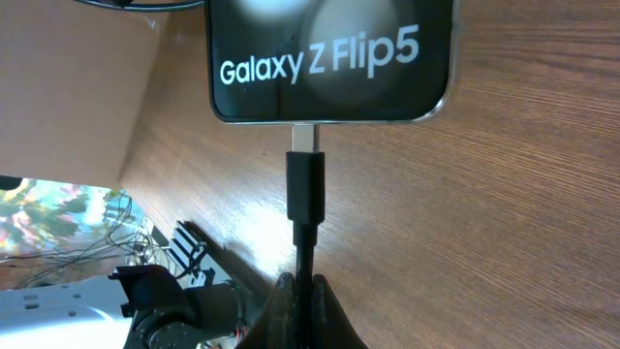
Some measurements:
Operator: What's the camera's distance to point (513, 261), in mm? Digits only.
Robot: 244
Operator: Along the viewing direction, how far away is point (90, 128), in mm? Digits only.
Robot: 706
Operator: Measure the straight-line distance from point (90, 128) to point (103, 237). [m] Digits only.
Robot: 1.853
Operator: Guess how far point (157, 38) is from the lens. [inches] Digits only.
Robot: 29.1
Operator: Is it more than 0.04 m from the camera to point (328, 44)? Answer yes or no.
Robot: Yes.
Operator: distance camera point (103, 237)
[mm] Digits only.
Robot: 2198
